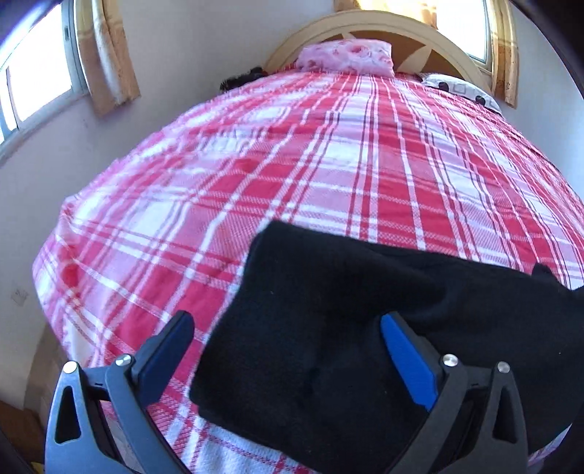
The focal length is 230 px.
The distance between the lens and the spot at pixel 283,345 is 10 cm.
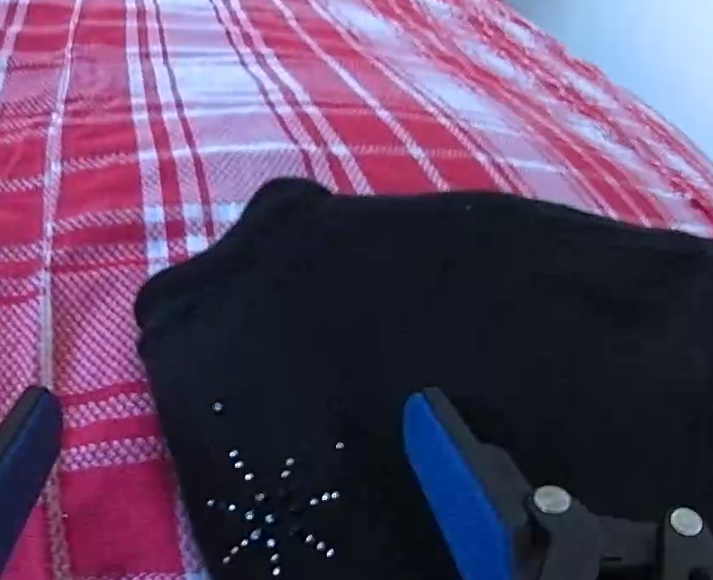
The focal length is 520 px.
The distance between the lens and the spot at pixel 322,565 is 11 cm.
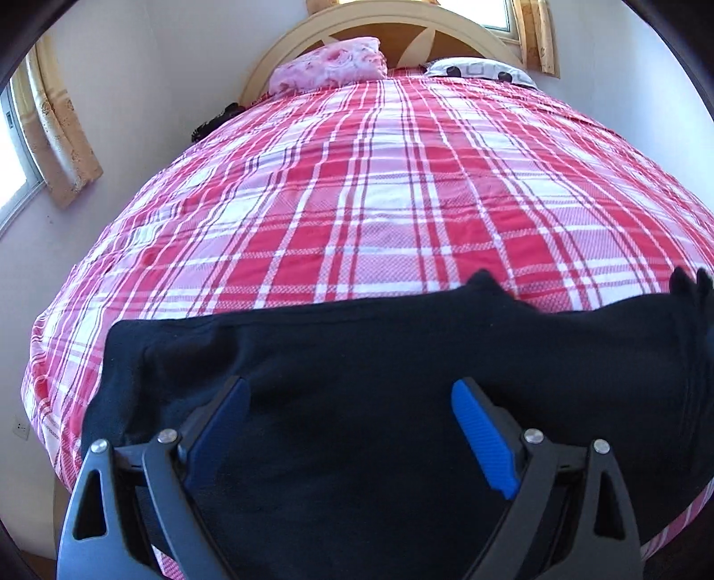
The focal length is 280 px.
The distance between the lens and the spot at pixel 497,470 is 6 cm.
